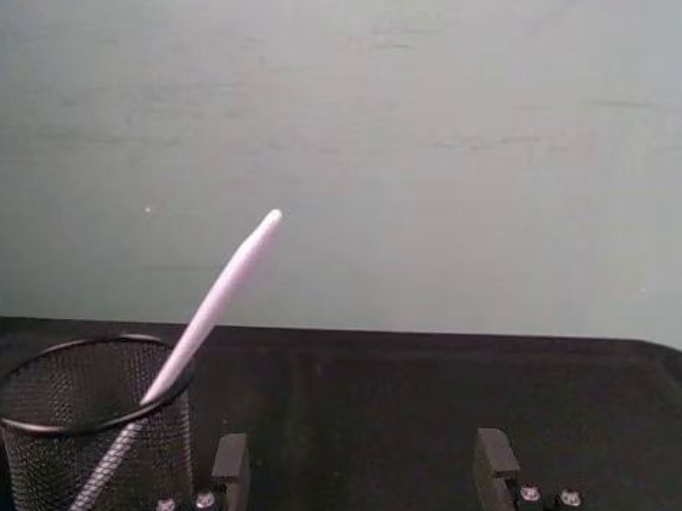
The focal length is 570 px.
Relative to the camera, the surface at column 185, row 411 sits at a depth of 0.265 m.
Relative to the camera, the surface at column 628, row 364 sits at a depth of 0.484 m.
When the surface at column 195, row 412 and the surface at column 645, row 269 are compared by distance to the camera, the closer is the surface at column 195, row 412.
The distance from the surface at column 628, row 364 to the surface at column 185, row 411 is 0.385 m.
The z-distance from the camera to the surface at column 285, row 192 is 0.820 m.
